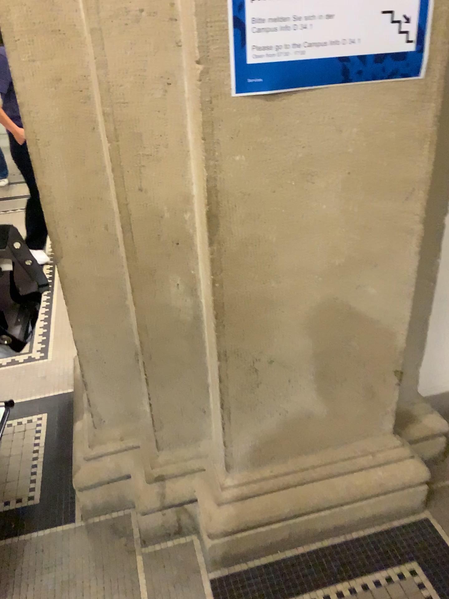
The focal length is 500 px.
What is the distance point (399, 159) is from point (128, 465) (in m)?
1.22

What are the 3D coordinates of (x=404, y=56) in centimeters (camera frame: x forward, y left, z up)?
(101, -36, 49)

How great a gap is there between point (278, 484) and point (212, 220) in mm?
841

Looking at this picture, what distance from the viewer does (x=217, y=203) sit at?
42.1 inches

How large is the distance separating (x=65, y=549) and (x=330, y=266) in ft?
3.95

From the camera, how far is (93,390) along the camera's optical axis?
1.55 metres

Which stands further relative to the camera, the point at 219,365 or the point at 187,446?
the point at 187,446

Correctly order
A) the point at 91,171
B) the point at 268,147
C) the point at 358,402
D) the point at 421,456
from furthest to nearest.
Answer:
the point at 421,456
the point at 358,402
the point at 91,171
the point at 268,147

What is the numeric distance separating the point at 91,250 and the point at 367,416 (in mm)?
939

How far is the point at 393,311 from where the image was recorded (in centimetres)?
133

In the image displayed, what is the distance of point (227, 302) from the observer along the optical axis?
3.87 feet

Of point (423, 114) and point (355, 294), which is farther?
point (355, 294)

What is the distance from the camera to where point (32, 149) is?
1195 millimetres

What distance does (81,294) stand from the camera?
1.38 metres

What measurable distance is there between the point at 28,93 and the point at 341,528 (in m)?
1.51

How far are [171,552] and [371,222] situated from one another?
1.16m

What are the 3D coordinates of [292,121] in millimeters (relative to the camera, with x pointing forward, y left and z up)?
(1025, -138, 362)

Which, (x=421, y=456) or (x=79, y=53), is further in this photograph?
(x=421, y=456)

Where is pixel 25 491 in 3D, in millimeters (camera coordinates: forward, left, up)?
(1778, 713, -691)

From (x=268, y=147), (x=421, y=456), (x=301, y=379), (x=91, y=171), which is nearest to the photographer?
(x=268, y=147)

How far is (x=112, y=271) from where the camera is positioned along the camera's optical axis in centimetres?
139

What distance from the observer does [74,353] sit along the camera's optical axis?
203 centimetres

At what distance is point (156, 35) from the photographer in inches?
39.9
